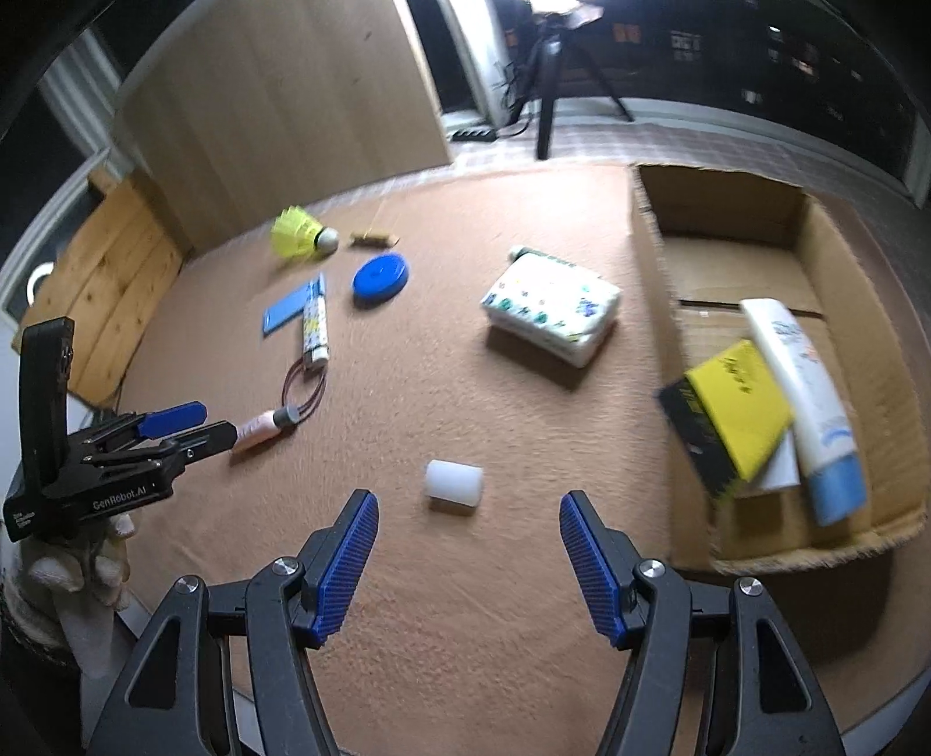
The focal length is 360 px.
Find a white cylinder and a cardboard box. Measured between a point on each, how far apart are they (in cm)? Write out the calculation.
White cylinder: pixel (451, 481), depth ≈ 19.3 cm
Cardboard box: pixel (715, 237), depth ≈ 21.9 cm
Offset in the image plane ≈ 27.8 cm
Depth offset = 21.9 − 19.3 = 2.6 cm
Total distance = √(offset in the image plane² + depth offset²) = √(27.8² + 2.6²) = 27.9 cm
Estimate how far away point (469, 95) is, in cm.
40.0
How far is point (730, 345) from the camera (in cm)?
18.5
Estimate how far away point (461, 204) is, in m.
0.324
